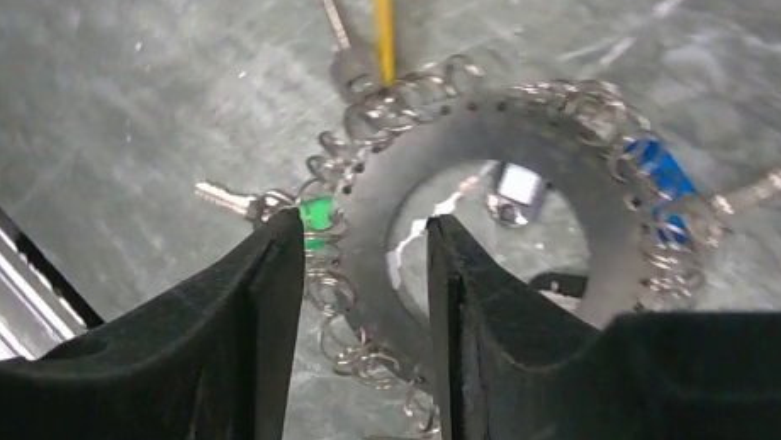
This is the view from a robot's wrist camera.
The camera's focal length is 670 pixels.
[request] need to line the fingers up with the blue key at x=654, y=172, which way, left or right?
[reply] Right
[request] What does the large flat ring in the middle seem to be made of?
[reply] Metal
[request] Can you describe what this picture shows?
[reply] Two dark gripper fingers are above a large grey ring with many small wire loops and some keys around its edge, lying on a grey surface.
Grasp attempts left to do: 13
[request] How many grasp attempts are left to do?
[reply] There are 13 grasp attempts left to do.
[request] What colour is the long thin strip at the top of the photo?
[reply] Yellow
